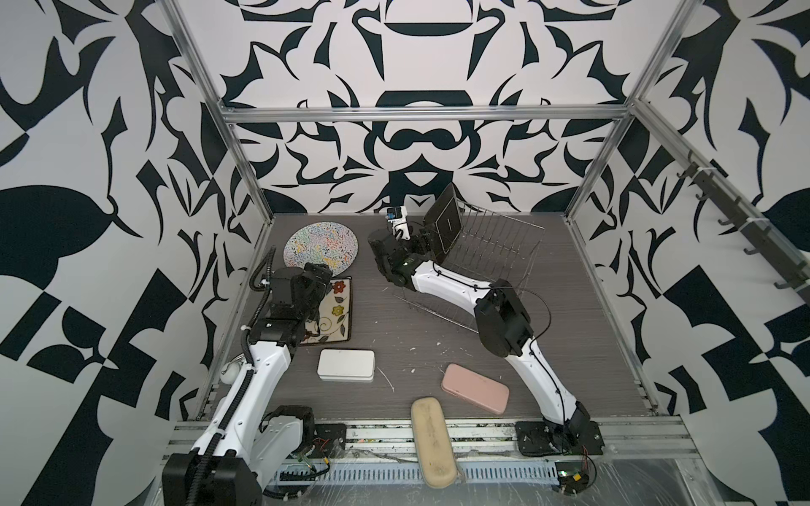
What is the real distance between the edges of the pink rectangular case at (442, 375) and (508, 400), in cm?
17.0
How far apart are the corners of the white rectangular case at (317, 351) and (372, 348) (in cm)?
14.5
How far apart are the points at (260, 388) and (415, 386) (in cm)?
46.0
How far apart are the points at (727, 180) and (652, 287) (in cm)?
32.2
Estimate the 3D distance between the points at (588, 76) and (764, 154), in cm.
45.5
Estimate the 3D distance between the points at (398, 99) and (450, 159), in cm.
27.1
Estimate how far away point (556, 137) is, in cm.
104.6
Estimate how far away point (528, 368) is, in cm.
62.2
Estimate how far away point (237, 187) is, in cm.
109.0
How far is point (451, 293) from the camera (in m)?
0.660
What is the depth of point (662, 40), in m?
0.818
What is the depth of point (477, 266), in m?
1.037
